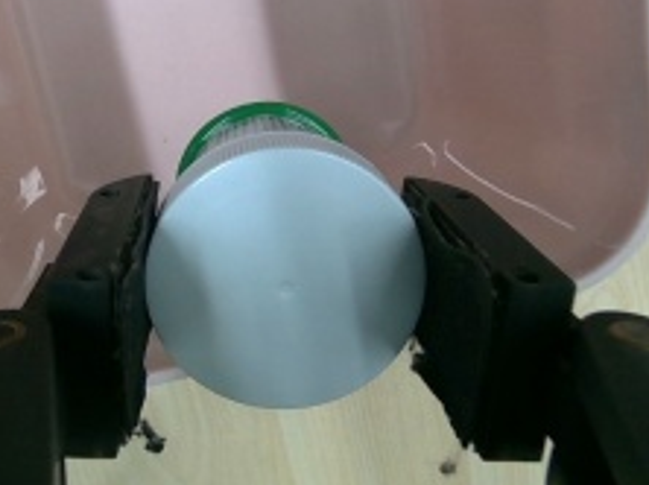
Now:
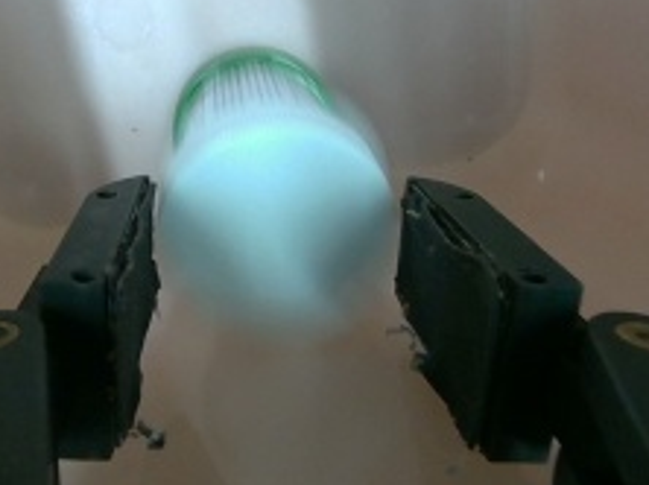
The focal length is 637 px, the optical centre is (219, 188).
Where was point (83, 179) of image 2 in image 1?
[129, 175]
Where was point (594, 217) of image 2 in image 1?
[478, 195]
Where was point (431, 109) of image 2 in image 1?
[356, 122]
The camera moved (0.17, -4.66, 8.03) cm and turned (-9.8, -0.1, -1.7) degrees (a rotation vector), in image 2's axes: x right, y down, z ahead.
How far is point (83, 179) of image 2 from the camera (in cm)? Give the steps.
Match in image 1: (129, 175)
Lens distortion: small
With the camera's turn undone = (129, 175) rotated by (9.8, 0.1, 1.7) degrees = (131, 62)
Disparity in y = 62 − 179 = -117 px
Pixels from centre = 62 − 188 = -126 px
Depth = (focal length × move down − pixels from centre × move ahead) / disparity = (637 × (-4.66) − (-126) × 8.03) / (-117) = (-2968.42 − (-1011.78)) / (-117) = -1956.64 / (-117) = 16.7 cm
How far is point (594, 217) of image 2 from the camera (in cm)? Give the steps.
Match in image 1: (478, 195)
Lens distortion: small
With the camera's turn undone = (478, 195) rotated by (9.8, 0.1, 1.7) degrees = (484, 93)
Disparity in y = 93 − 217 = -124 px
Pixels from centre = 93 − 188 = -95 px
Depth = (focal length × move down − pixels from centre × move ahead) / disparity = (637 × (-4.66) − (-95) × 8.03) / (-124) = (-2968.42 − (-762.85)) / (-124) = -2205.57 / (-124) = 17.8 cm
